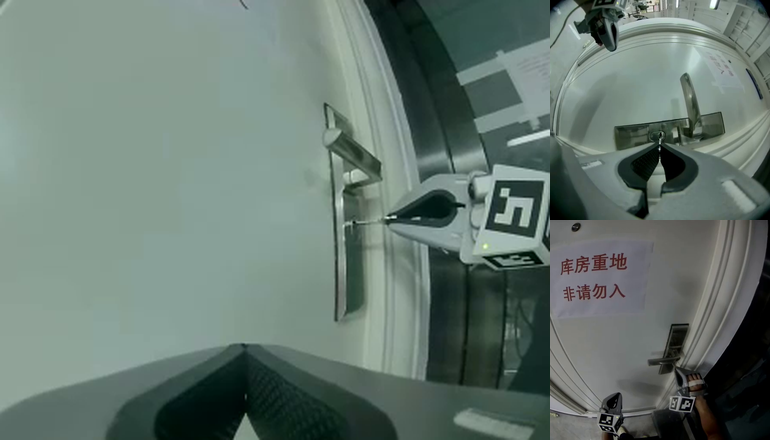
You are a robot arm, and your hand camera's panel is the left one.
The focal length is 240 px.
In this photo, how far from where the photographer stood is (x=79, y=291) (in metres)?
0.128

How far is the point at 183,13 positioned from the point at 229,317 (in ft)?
1.121

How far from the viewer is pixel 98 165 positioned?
149 millimetres

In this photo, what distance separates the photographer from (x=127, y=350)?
0.141m

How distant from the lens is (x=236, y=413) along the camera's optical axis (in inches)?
3.51

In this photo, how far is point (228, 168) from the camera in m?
0.229

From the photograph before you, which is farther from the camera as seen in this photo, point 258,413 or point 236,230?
point 236,230

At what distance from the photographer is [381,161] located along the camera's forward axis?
1.347 ft

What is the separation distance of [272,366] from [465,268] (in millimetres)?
652

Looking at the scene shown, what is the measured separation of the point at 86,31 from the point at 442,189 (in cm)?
41.3

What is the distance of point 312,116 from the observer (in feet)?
1.132

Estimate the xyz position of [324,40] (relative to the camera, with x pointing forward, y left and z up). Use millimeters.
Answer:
(445, -114, 383)

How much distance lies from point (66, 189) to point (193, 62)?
18.1cm

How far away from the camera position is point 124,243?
15.5cm

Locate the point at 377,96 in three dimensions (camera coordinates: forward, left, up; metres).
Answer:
(0.457, -0.215, 0.258)

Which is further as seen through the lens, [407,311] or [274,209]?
[407,311]

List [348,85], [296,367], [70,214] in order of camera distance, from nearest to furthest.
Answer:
1. [296,367]
2. [70,214]
3. [348,85]

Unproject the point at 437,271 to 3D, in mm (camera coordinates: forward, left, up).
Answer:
(547, -413, -126)

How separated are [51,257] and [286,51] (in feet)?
1.320

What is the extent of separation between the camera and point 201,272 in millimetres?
193

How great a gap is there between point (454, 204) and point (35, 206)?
0.397 m

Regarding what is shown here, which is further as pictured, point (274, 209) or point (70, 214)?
point (274, 209)

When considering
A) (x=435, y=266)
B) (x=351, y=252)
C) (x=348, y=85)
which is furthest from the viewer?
(x=435, y=266)
